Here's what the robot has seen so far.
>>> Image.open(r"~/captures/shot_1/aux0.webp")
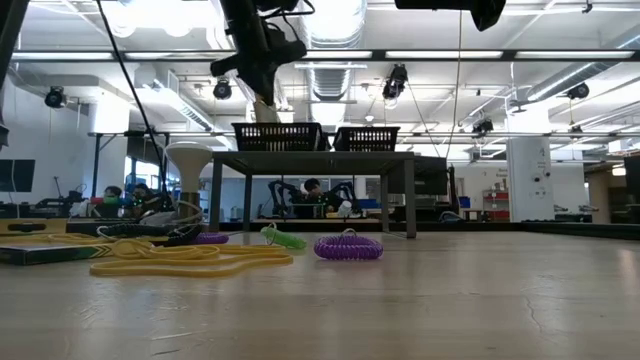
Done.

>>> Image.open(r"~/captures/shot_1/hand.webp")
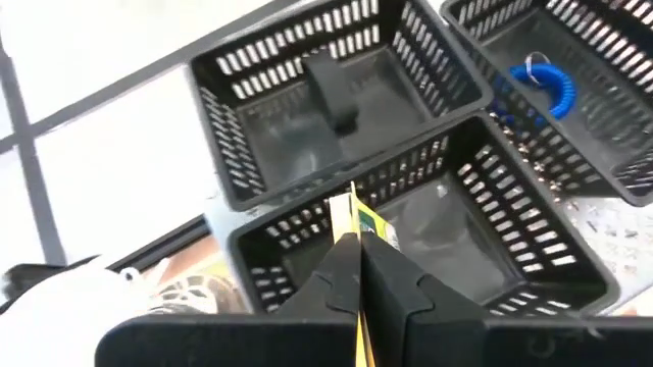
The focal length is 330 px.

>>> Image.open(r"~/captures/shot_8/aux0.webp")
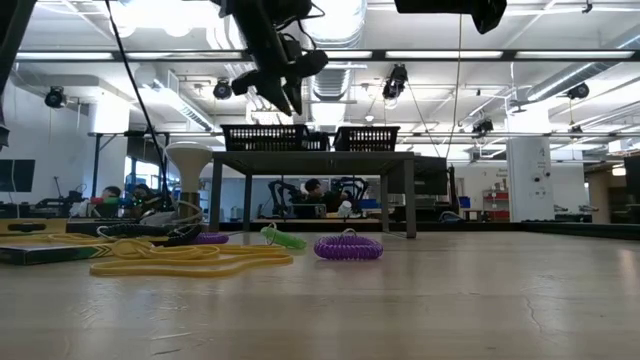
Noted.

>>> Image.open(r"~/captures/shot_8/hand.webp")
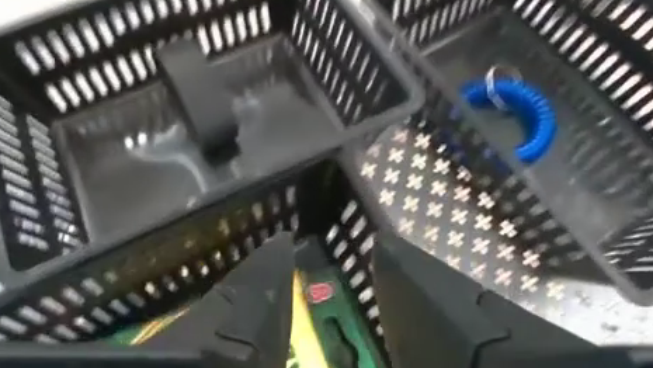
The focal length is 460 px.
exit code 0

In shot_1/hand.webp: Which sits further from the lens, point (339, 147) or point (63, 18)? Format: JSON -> {"result": "point (63, 18)"}
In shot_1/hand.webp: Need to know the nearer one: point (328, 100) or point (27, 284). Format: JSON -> {"result": "point (328, 100)"}
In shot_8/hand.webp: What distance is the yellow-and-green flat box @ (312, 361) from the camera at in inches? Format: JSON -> {"result_in": 6.4}
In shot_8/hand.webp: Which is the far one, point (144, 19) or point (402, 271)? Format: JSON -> {"result": "point (144, 19)"}
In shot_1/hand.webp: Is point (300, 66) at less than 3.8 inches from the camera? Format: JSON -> {"result": false}
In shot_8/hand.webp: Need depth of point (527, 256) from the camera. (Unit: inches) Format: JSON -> {"result_in": 8.0}
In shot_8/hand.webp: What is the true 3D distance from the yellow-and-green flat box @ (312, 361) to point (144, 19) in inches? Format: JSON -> {"result_in": 6.3}
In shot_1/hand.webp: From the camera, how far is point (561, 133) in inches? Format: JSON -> {"result_in": 6.9}
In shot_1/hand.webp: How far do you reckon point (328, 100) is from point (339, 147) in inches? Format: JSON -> {"result_in": 1.3}
